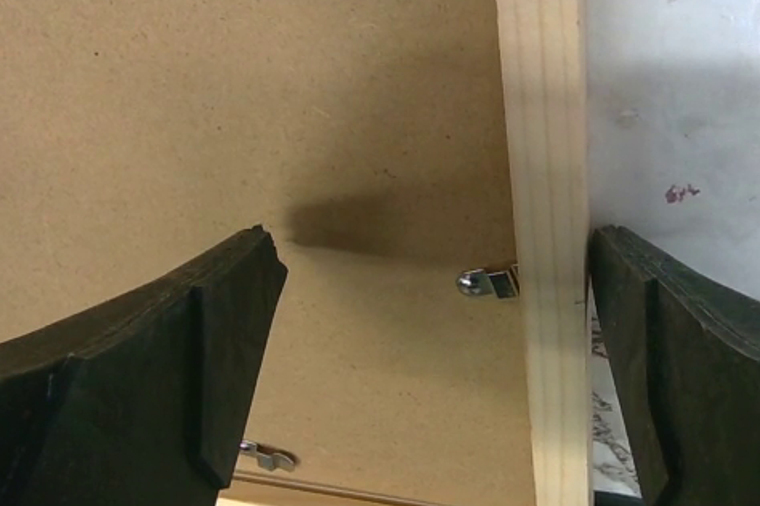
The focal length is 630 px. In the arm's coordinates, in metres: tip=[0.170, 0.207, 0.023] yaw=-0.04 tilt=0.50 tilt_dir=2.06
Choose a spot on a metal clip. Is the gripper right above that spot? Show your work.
Metal clip: pixel (271, 458)
Going straight down, the gripper lands at: (439, 235)
Error right in the image ≈ -0.056 m
Error up in the image ≈ -0.088 m
Image right, in the arm's axes = (cos(yaw), sin(yaw)) = (cos(-0.04), sin(-0.04)) = (0.999, -0.040)
Image up, in the arm's axes = (-sin(yaw), cos(yaw)) = (0.040, 0.999)
Move = error right · image right + error up · image up = -0.056 · (0.999, -0.040) + (-0.088) · (0.040, 0.999) = (-0.059, -0.086) m
Target = tip + move = (0.170, 0.207) + (-0.059, -0.086) = (0.111, 0.121) m
Length of the move = √((-0.059)² + (-0.086)²) = 0.104 m
Lined up (within 0.02 m)? 0.104 ≥ 0.02, so no
